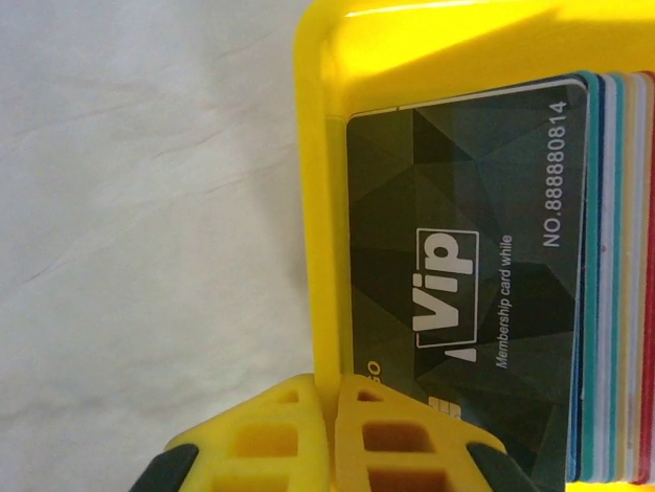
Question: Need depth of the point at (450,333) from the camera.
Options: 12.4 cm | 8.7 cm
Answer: 8.7 cm

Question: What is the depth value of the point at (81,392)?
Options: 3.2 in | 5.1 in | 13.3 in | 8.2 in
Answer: 5.1 in

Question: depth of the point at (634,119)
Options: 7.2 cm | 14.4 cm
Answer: 7.2 cm

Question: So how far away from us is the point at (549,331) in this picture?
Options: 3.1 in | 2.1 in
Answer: 3.1 in

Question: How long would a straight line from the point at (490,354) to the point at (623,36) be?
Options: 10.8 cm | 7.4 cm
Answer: 7.4 cm

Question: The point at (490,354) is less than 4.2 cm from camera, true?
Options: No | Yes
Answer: No

